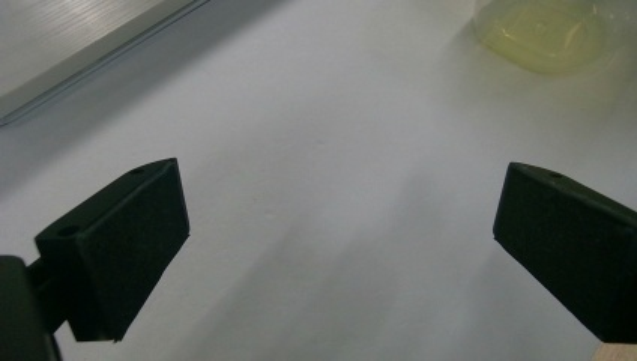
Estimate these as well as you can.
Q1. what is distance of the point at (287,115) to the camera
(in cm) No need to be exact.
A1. approximately 17 cm

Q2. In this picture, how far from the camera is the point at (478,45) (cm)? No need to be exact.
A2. approximately 19 cm

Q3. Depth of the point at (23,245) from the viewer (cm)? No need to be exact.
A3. approximately 14 cm

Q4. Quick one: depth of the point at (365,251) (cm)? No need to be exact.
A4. approximately 13 cm

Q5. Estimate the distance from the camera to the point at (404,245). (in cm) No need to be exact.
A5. approximately 13 cm

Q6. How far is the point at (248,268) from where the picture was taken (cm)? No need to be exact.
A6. approximately 13 cm

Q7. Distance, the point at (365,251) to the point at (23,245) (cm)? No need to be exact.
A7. approximately 15 cm

